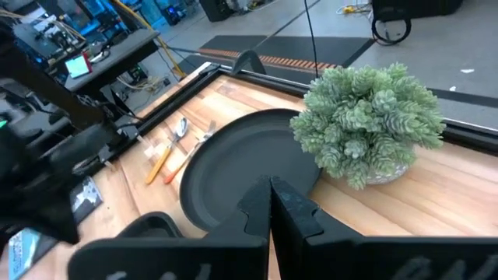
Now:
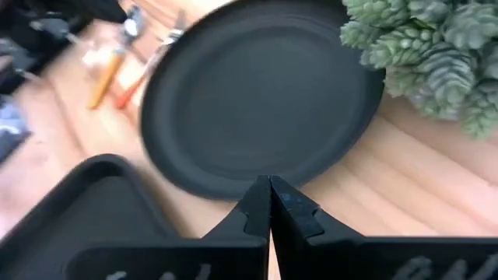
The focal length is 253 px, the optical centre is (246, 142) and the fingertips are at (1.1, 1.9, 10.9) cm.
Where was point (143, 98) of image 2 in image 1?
[183, 176]
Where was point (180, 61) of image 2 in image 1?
[209, 151]
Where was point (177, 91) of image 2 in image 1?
[205, 171]
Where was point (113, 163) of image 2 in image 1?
[159, 217]
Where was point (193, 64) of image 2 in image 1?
[217, 153]
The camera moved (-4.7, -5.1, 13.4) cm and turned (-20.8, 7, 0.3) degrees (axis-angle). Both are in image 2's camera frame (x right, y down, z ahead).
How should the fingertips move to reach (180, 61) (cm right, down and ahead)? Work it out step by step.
Match in image 1: (209, 151)
Lens distortion: small
With the camera's turn undone = (209, 151) rotated by (20.8, -7, -0.3) degrees = (173, 55)
Disparity in x = 173 - 180 = -7 px, too small to triangulate
Depth: about 32.1 cm
Right of the camera = (x - centre x) * depth / focal length = (180 - 246) * 32.1 / 253 = -8.4 cm
Down from the camera = (y - centre y) * depth / focal length = (61 - 142) * 32.1 / 253 = -10.3 cm
From the fingertips = (right, down, depth) - fingertips = (-8.4, -10.3, 32.1) - (1.1, 1.9, 10.9) = (-9.5, -12.2, 21.2) cm
If I closed now, would that point be between the fingertips? no
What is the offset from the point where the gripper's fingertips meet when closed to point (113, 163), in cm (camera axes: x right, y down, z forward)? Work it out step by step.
Match in image 1: (159, 217)
Lens distortion: small
With the camera's turn undone = (159, 217) rotated by (20.8, -7, -0.3) degrees = (127, 125)
Disparity in y = 125 - 163 = -38 px
Pixels from centre = 125 - 142 = -17 px
Depth = (focal length * move down - pixels from centre * move ahead) / disparity = (253 * (-5.1) - (-17) * 13.4) / (-38) = (-1290.3 - (-227.8)) / (-38) = -1062.5 / (-38) = 28.0 cm
Right of the camera: about -15.0 cm
Down from the camera: about 2.4 cm
From the fingertips = (right, down, depth) - fingertips = (-15.0, 2.4, 28.0) - (1.1, 1.9, 10.9) = (-16.1, 0.5, 17.1) cm
If I closed now, would that point be between the fingertips? no
